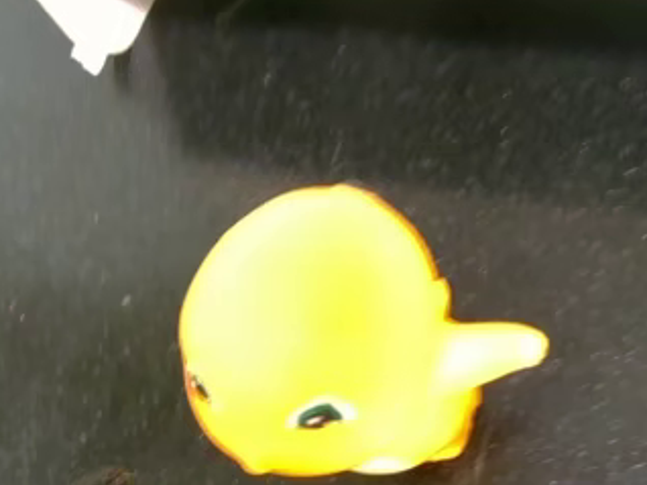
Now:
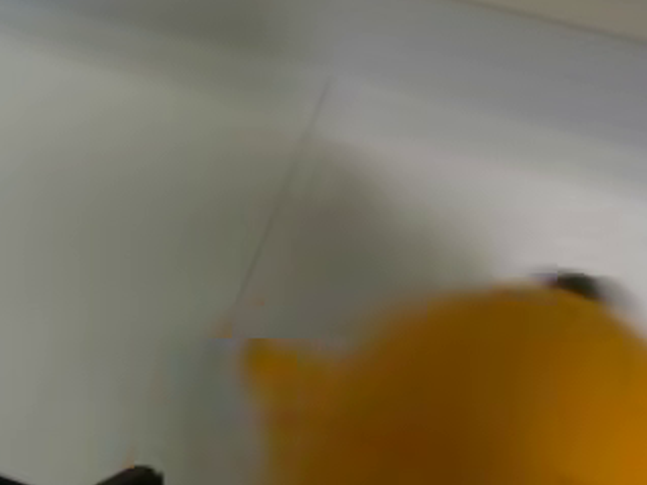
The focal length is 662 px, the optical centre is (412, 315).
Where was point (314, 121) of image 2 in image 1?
out of view
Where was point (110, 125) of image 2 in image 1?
out of view
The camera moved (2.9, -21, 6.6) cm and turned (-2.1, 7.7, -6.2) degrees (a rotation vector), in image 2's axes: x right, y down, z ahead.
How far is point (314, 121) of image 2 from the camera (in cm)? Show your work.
In image 1: out of view, so can't triangulate
Depth ≈ 21.8 cm
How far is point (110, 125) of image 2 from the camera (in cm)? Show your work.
In image 1: out of view, so can't triangulate
Depth ≈ 21.8 cm
